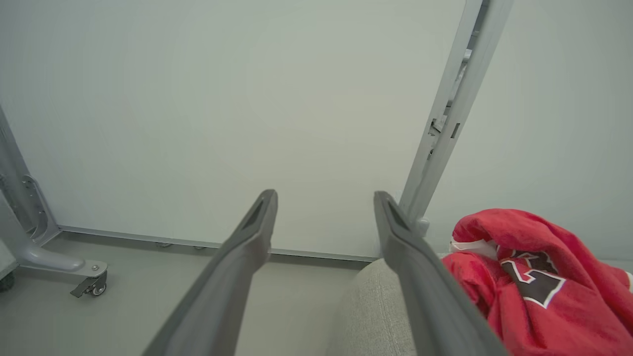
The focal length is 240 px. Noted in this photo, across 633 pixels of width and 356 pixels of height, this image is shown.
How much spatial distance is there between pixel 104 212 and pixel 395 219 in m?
0.82

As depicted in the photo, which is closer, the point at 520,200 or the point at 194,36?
the point at 194,36

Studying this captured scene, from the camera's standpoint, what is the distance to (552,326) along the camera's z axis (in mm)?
169

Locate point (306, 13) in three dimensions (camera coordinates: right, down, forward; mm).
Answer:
(-17, -297, 431)

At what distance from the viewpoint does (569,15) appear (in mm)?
421

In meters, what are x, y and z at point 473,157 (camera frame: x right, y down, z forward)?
(0.372, -0.045, 0.566)

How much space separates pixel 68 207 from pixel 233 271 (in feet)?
2.81

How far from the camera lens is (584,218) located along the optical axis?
0.64 m

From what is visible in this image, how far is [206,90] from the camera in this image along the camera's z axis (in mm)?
493

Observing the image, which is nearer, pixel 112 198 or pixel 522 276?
pixel 522 276

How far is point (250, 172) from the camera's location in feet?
1.91

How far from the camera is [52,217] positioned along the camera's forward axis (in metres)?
0.64

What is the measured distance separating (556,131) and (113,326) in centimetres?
110.7

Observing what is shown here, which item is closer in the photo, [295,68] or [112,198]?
[295,68]

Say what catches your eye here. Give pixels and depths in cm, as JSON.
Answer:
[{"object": "seat", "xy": [370, 317], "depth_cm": 30.9}]

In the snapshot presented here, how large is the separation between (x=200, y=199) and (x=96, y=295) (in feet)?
1.17

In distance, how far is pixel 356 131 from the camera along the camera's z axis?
53.9 centimetres

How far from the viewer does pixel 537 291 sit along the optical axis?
194mm
